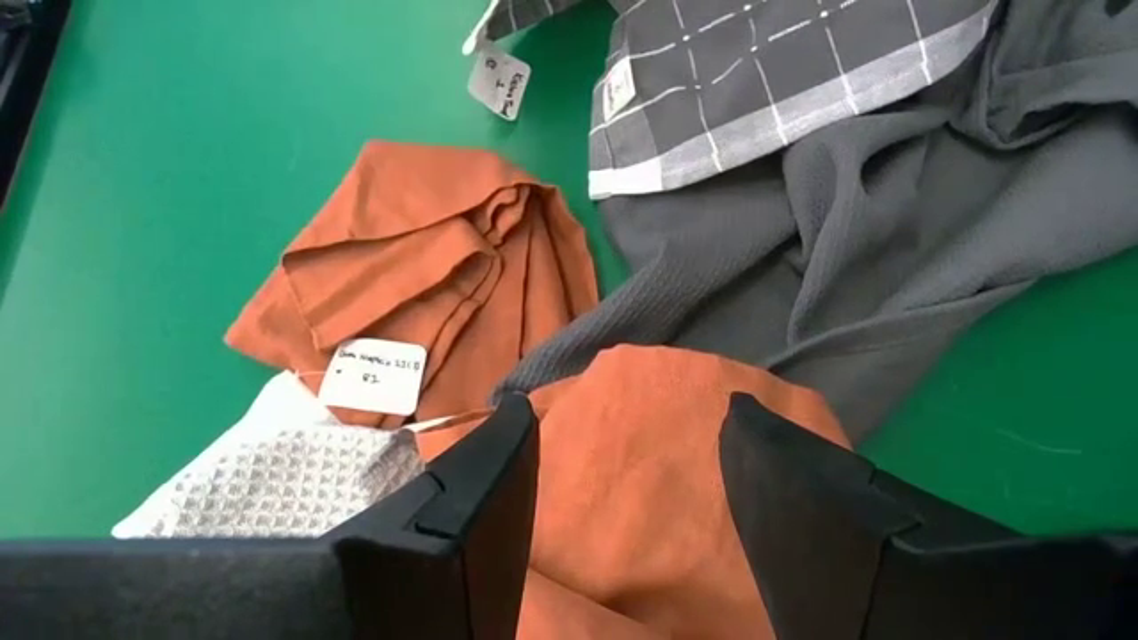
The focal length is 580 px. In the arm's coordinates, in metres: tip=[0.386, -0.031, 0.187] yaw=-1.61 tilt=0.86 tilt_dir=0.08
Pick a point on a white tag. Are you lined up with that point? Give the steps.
White tag: at (374, 376)
Going straight down, the gripper lands at: (645, 514)
Error right in the image ≈ -0.130 m
Error up in the image ≈ 0.080 m
Image right, in the arm's axes = (cos(yaw), sin(yaw)) = (cos(-1.61), sin(-1.61)) = (-0.039, -0.999)
Image up, in the arm's axes = (-sin(yaw), cos(yaw)) = (0.999, -0.039)
Move = error right · image right + error up · image up = -0.130 · (-0.039, -0.999) + 0.080 · (0.999, -0.039) = (0.085, 0.127) m
Target = tip + move = (0.386, -0.031) + (0.085, 0.127) = (0.471, 0.096) m
Length of the move = √(0.085² + 0.127²) = 0.153 m
Lined up (within 0.02 m)? 0.153 ≥ 0.02, so no
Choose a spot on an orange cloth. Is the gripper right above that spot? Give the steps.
Orange cloth: at (436, 260)
Going straight down, the gripper lands at: (645, 514)
Error right in the image ≈ -0.099 m
Error up in the image ≈ 0.135 m
Image right, in the arm's axes = (cos(yaw), sin(yaw)) = (cos(-1.61), sin(-1.61)) = (-0.039, -0.999)
Image up, in the arm's axes = (-sin(yaw), cos(yaw)) = (0.999, -0.039)
Move = error right · image right + error up · image up = -0.099 · (-0.039, -0.999) + 0.135 · (0.999, -0.039) = (0.139, 0.094) m
Target = tip + move = (0.386, -0.031) + (0.139, 0.094) = (0.525, 0.063) m
Length of the move = √(0.139² + 0.094²) = 0.168 m
Lined up (within 0.02 m)? 0.168 ≥ 0.02, so no
